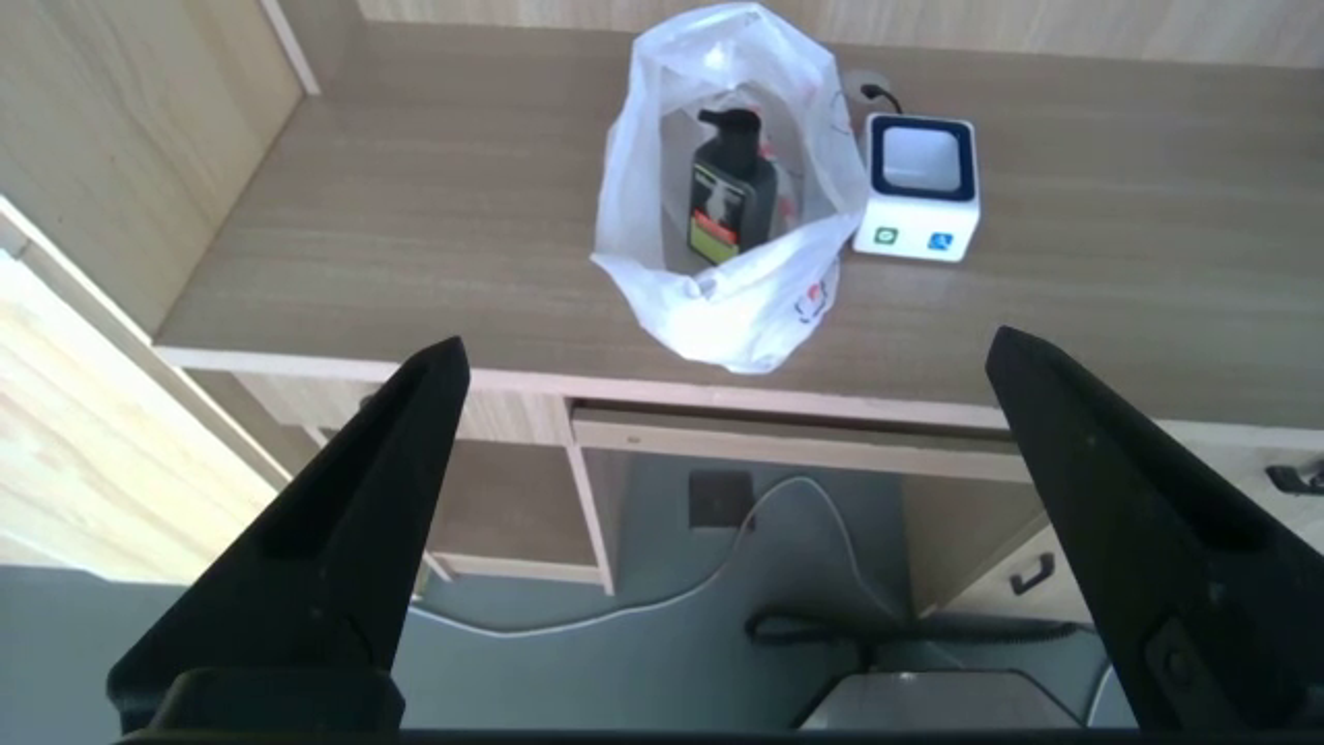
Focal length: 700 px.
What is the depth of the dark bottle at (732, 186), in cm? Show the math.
True size ≈ 6.3 cm
Edges: (691, 184), (775, 190)
Size in the image = sqrt((775 - 691)^2 + (190 - 184)^2) = 84 px
Distance = focal length * true size / size in the image = 700 * 6.3 / 84 = 52.5 cm
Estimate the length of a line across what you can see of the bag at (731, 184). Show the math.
True size ≈ 19.5 cm
Edges: (606, 149), (859, 220)
Size in the image = sqrt((859 - 606)^2 + (220 - 149)^2) = 263 px
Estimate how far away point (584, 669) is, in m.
1.043
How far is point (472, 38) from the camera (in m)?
0.751
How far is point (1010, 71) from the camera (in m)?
0.721
